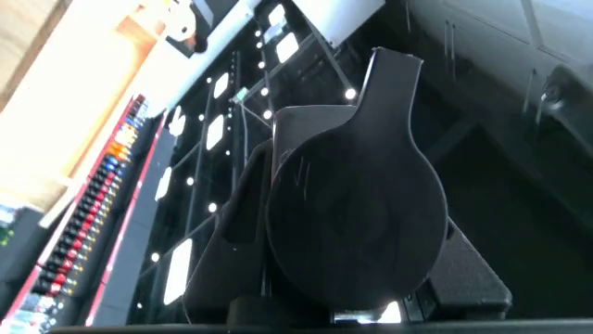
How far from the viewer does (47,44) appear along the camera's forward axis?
0.49 metres

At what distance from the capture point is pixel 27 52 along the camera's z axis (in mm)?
491

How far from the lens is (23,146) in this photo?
60.5 centimetres

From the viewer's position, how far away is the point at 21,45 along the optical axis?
0.48 m

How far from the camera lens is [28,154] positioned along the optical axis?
61.8 cm
